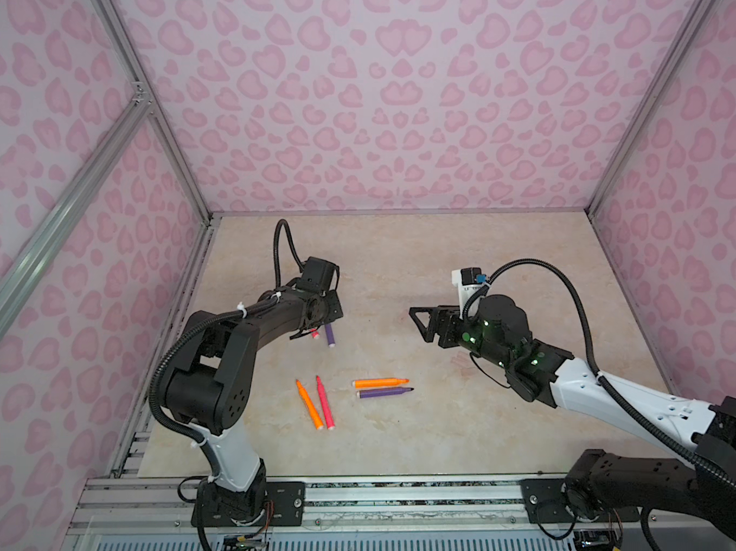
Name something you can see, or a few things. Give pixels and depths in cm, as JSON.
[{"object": "pink highlighter pen", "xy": [322, 395], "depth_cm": 87.4}, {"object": "purple highlighter pen", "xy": [364, 393], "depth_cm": 87.8}, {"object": "aluminium base rail", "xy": [474, 504], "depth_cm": 75.7}, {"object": "diagonal aluminium frame bar", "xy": [88, 175], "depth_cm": 75.2}]
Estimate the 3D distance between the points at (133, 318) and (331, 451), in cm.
54.1
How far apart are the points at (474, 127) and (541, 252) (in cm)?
39.8
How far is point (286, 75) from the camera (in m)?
0.944
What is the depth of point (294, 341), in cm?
97.4
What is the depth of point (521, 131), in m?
1.066
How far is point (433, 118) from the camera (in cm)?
103.7
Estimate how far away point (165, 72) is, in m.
0.928
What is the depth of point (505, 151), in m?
1.108
